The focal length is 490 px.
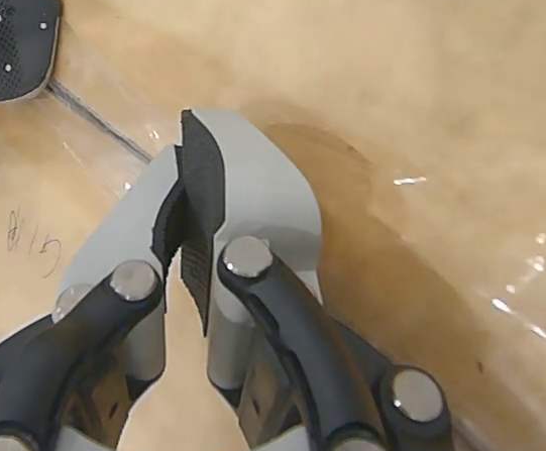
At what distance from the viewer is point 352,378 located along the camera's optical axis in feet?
0.243

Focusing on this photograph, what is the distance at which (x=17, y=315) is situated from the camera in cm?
20.2

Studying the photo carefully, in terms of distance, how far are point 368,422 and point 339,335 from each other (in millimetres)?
12

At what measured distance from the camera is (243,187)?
95 mm

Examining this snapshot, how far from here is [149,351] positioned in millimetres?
88

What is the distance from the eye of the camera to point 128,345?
3.26 inches

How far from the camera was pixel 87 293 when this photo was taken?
0.278ft

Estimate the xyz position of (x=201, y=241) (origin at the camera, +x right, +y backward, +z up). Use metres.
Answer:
(-0.016, -0.107, -0.005)

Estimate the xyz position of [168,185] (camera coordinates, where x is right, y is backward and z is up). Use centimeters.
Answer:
(-2.3, -10.8, 0.7)

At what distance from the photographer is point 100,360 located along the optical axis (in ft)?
0.253

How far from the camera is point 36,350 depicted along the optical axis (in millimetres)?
72

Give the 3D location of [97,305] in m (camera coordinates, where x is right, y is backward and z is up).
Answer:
(-0.029, -0.082, -0.014)

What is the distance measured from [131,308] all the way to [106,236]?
0.020m

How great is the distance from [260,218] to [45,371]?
0.141 ft

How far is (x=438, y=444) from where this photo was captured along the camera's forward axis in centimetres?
7.5
